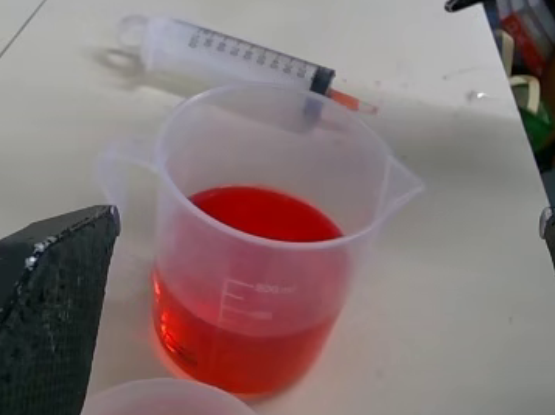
From this vantage point, how far off is the spot at pixel <229, 411>? In millimeters, please.
=> 190
I'd like to know the distance between the spot at pixel <285, 258> and the spot at pixel <330, 366>. In millimeters, please.
=> 102
The spot at pixel <137, 122> is how far from the camera? In millimeters, please.
=> 380
Tell me how far into the scene the spot at pixel <285, 258> sits, measured from the camera. In millimeters, please.
=> 206
Please estimate how far the spot at pixel <229, 411> lies from the spot at pixel <286, 174>. In millimeters, please.
=> 120
How much further from the lens than the spot at pixel <286, 174> is the spot at pixel <202, 36>? In millimeters, please.
=> 149
